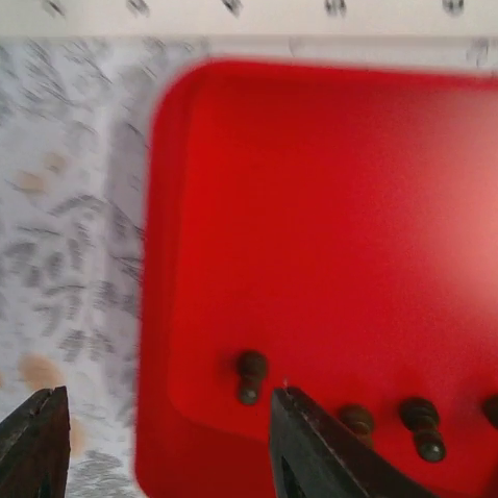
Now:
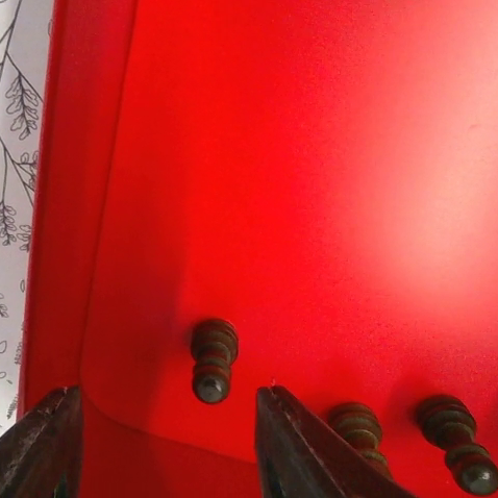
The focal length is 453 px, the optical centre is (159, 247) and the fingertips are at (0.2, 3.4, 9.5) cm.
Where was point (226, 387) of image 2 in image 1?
[258, 394]
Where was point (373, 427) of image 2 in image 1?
[368, 420]
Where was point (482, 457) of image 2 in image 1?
[434, 437]
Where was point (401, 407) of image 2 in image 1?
[388, 406]
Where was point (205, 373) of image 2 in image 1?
[245, 386]
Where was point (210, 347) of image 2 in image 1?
[249, 368]
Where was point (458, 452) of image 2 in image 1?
[418, 434]
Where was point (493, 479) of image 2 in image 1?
[440, 451]
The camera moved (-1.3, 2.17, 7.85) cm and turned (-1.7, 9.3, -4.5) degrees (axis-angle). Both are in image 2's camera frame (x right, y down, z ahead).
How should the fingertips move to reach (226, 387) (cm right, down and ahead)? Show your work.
Same point in image 1: (258, 394)
Lens distortion: small
Without the rotation = (258, 394) rotated by (1.7, -9.3, 4.5) degrees = (172, 381)
Parallax in x = 172 - 226 = -54 px
Pixels from centre = 172 - 159 = 13 px
Depth = (focal length * move right - pixels from centre * move ahead) / parallax = (453 * (-1.3) - 13 * 7.85) / (-54) = (-588.9 - 102.05) / (-54) = -690.95 / (-54) = 12.8 cm
Right of the camera = (x - centre x) * depth / focal length = (226 - 159) * 12.8 / 453 = 1.9 cm
Down from the camera = (y - centre y) * depth / focal length = (387 - 247) * 12.8 / 453 = 4.0 cm
Offset = (right, down, depth) - fingertips = (1.9, 4.0, 12.8) - (0.2, 3.4, 9.5) = (1.7, 0.6, 3.3) cm
Between the fingers? no
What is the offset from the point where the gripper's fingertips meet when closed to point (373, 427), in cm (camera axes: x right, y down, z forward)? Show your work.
Same point in image 1: (368, 420)
Lens distortion: small
Without the rotation = (368, 420) rotated by (1.7, -9.3, 4.5) degrees = (270, 408)
Parallax in x = 270 - 373 = -103 px
Pixels from centre = 270 - 159 = 111 px
Depth = (focal length * move right - pixels from centre * move ahead) / parallax = (453 * (-1.3) - 111 * 7.85) / (-103) = (-588.9 - 871.35) / (-103) = -1460.25 / (-103) = 14.2 cm
Right of the camera = (x - centre x) * depth / focal length = (373 - 159) * 14.2 / 453 = 6.7 cm
Down from the camera = (y - centre y) * depth / focal length = (427 - 247) * 14.2 / 453 = 5.6 cm
Offset = (right, down, depth) - fingertips = (6.7, 5.6, 14.2) - (0.2, 3.4, 9.5) = (6.5, 2.2, 4.7) cm
Between the fingers? no
